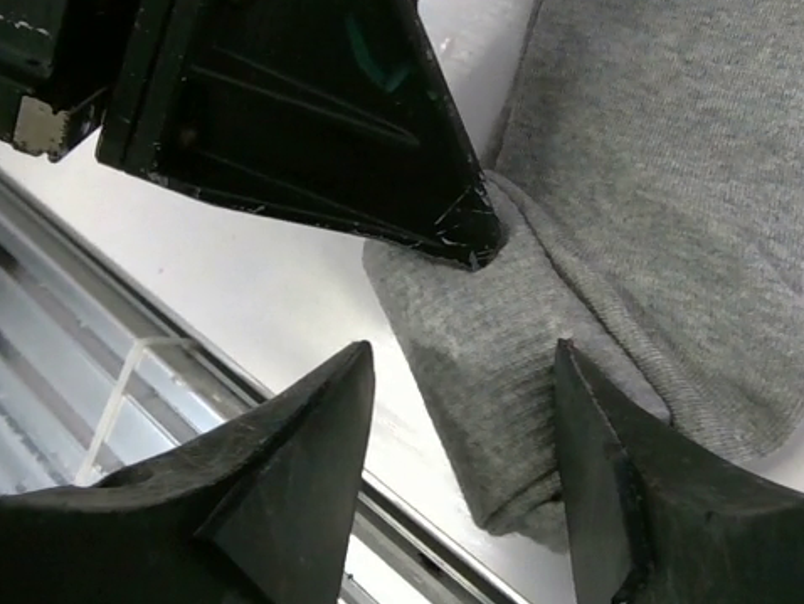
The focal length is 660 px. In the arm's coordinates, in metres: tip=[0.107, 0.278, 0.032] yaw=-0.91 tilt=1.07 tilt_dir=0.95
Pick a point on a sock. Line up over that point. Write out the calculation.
Sock: pixel (688, 165)
Going straight down, the gripper lands at: (464, 362)
Error right in the image ~ 0.046 m
Error up in the image ~ 0.048 m
Image right, in the arm's axes = (cos(yaw), sin(yaw)) = (cos(-0.91), sin(-0.91)) = (0.614, -0.790)
Image up, in the arm's axes = (-sin(yaw), cos(yaw)) = (0.790, 0.614)
Move = error right * image right + error up * image up = 0.046 * (0.614, -0.790) + 0.048 * (0.790, 0.614) = (0.066, -0.007) m
Goal = tip + move = (0.107, 0.278) + (0.066, -0.007) = (0.173, 0.271) m
Distance to move = sqrt(0.066**2 + (-0.007)**2) = 0.066 m
Already lined up (within 0.02 m)? 0.066 >= 0.02, so no
